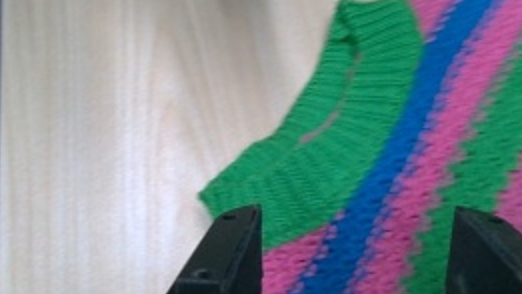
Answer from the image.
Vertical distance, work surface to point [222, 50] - 0.0 centimeters
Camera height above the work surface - 14.3 centimeters
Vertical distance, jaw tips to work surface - 3.5 centimeters
